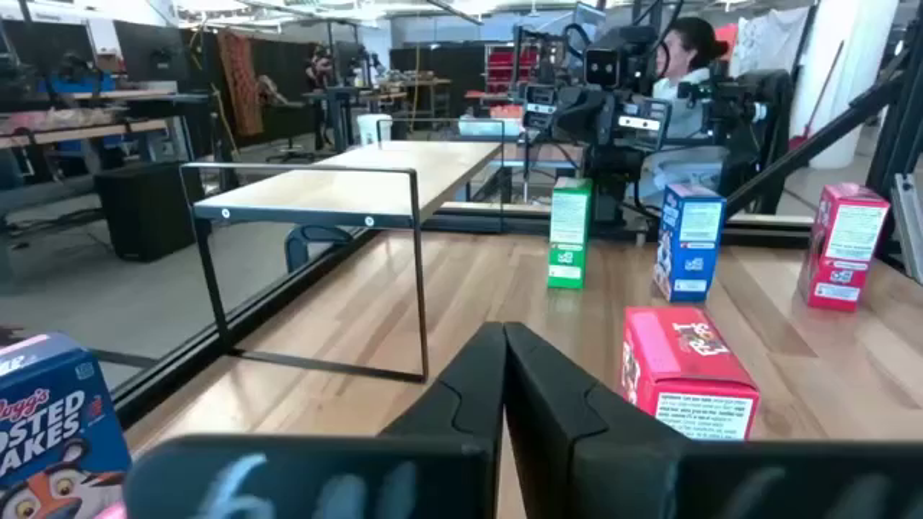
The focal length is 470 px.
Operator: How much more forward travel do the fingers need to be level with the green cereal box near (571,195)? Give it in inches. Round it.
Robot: 17 in along the approach axis.
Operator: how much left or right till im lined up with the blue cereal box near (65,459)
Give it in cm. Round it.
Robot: Approximately 21 cm to the left.
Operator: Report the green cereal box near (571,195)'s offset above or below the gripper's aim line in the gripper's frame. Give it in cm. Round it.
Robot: It's 5 cm down in the gripper's frame.
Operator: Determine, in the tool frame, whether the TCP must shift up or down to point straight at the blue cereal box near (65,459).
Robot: Move the gripper down.
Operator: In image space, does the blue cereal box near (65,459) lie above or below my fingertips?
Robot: In the picture, the blue cereal box near (65,459) is below the fingertips.
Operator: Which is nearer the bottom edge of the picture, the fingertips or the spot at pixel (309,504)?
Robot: The spot at pixel (309,504) is nearer the bottom of the picture than the fingertips.
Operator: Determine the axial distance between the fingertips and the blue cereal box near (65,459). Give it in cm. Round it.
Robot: About 9 cm, forward only.
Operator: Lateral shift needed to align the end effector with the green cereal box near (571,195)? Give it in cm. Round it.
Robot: 11 cm to the right, more or less.
